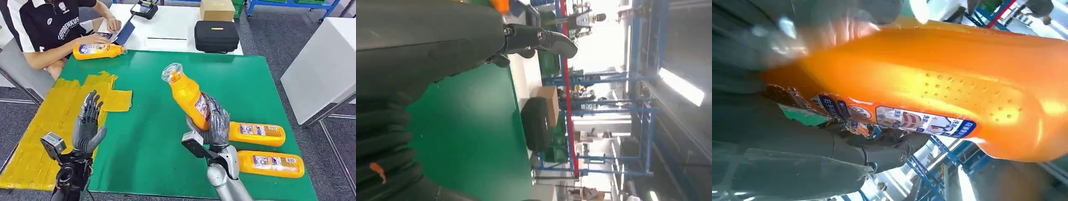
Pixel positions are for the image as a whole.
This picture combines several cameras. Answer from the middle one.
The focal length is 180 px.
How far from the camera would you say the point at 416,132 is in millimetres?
334

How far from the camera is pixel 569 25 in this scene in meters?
3.146
